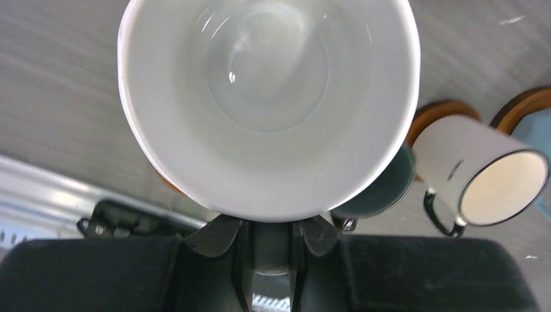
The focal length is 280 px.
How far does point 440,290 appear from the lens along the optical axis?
0.03m

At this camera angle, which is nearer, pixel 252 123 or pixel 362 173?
pixel 362 173

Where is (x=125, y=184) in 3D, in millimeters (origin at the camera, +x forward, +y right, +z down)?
(325, -174, 31)

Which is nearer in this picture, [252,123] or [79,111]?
[252,123]

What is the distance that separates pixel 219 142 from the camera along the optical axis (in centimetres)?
11.2

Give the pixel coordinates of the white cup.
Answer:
(269, 104)

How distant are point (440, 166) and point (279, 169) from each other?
0.812ft

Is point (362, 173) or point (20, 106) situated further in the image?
point (20, 106)

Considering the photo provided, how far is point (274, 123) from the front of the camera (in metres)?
0.13

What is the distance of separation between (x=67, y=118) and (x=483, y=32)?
440 millimetres

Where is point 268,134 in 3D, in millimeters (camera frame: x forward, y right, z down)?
(123, -3, -10)

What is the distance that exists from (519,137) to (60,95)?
1.668ft

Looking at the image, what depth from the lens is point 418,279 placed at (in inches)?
1.22

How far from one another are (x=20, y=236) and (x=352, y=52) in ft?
1.42

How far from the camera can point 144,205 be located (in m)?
0.34

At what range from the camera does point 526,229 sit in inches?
18.35

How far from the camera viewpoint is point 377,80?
95 mm

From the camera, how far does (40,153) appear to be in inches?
11.59
